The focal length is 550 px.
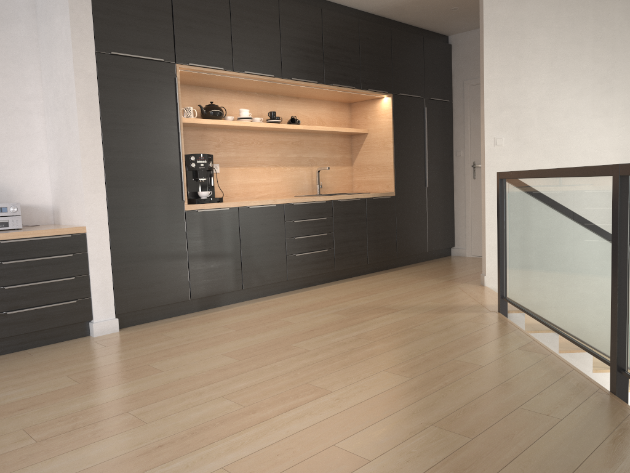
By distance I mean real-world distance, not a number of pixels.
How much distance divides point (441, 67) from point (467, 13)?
0.80 meters

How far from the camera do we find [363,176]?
624 cm

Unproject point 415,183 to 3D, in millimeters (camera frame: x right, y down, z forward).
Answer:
(1148, -607, 6225)

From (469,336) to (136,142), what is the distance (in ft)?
8.54

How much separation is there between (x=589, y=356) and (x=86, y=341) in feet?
11.6

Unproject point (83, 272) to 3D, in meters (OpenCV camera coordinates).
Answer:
(-1.54, 0.24, 3.63)

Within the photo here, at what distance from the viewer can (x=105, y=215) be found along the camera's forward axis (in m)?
3.72

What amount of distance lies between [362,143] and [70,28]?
344 cm

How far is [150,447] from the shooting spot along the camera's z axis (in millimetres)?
2070

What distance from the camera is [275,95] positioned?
549 centimetres

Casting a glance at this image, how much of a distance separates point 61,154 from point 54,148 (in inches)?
5.1

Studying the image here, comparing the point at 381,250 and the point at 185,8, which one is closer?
the point at 185,8

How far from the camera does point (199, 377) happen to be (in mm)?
2819

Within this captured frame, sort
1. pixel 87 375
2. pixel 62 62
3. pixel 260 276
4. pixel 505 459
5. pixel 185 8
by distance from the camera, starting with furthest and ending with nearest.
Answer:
1. pixel 260 276
2. pixel 185 8
3. pixel 62 62
4. pixel 87 375
5. pixel 505 459

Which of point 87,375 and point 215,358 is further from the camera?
point 215,358

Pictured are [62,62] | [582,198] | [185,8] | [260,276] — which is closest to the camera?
[582,198]

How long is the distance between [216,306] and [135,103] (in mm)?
1686

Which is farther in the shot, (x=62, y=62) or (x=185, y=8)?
(x=185, y=8)

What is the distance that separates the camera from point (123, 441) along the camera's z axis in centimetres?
212

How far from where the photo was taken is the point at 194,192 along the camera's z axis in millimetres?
4369

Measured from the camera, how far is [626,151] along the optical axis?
4.74m

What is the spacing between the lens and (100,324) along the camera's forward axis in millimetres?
3710

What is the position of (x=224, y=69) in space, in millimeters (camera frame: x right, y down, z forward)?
(-723, -1326, 4347)
